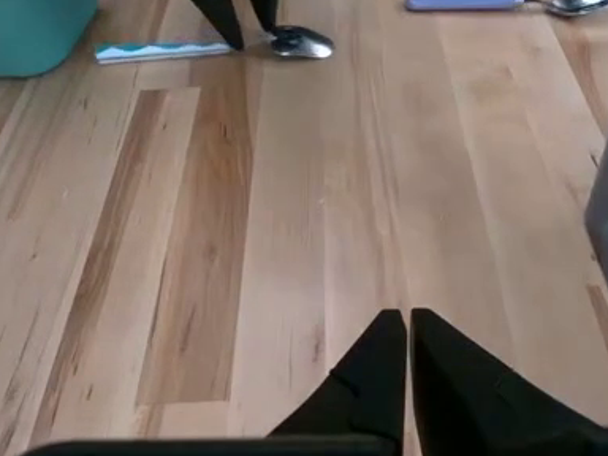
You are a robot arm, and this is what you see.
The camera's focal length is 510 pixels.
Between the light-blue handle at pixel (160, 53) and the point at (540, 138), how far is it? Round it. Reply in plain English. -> 29 centimeters
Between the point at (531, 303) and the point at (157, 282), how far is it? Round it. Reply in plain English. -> 20 centimeters
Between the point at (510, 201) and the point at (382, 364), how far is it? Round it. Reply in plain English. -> 24 centimeters
